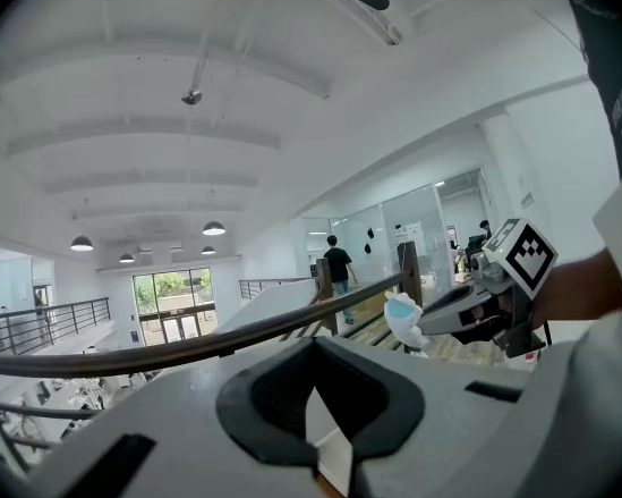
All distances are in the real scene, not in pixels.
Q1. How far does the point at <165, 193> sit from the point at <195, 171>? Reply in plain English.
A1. A string stretched from the point at <195, 171> to the point at <165, 193> would measure 3.7 feet.

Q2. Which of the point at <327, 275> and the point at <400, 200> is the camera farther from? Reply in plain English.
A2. Of the point at <327, 275> and the point at <400, 200>, the more distant from the viewpoint is the point at <400, 200>.

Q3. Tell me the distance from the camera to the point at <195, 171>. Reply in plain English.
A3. The point at <195, 171> has a depth from the camera of 11.7 feet.

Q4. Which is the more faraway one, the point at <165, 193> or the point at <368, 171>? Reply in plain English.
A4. Between the point at <165, 193> and the point at <368, 171>, the more distant from the lens is the point at <165, 193>.

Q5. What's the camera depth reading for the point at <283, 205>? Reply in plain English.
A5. The point at <283, 205> is at a depth of 11.3 feet.

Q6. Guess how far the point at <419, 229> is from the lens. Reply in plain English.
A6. The point at <419, 229> sits 10.6 feet from the camera.

